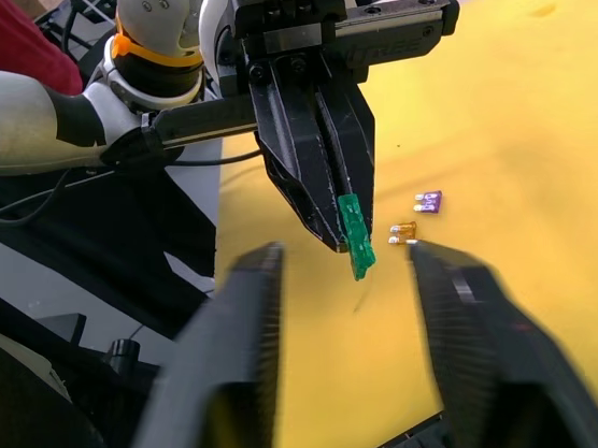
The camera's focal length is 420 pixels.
Q: From the point at [258, 69], how far is the point at [314, 96]? Give it in inches. Use a full sentence.
A: The real-world distance between the point at [258, 69] and the point at [314, 96] is approximately 0.9 inches.
Q: From the point at [536, 215], how far is the point at [139, 104]? Give it in inches. Use a full sentence.
A: The real-world distance between the point at [536, 215] and the point at [139, 104] is approximately 10.9 inches.
Q: From the point at [543, 28], how far is the point at [440, 258]? Give it in inches. Use a full sentence.
A: The real-world distance between the point at [543, 28] and the point at [440, 258] is approximately 15.2 inches.
Q: Who is nearer to the camera, the point at [314, 96] or the point at [440, 258]? Use a full sentence.
A: Checking the point at [314, 96] against the point at [440, 258], the one with less depth is the point at [440, 258].
Q: I'd like to know which is nearer the camera: the point at [536, 215] or the point at [543, 28]. Use a full sentence.
A: From the camera's viewpoint, the closer of the point at [536, 215] and the point at [543, 28] is the point at [536, 215].
Q: Please report the distance between the lens and the point at [321, 155]. Give it in inches. Use a full sentence.
A: The image puts the point at [321, 155] at a depth of 4.6 inches.
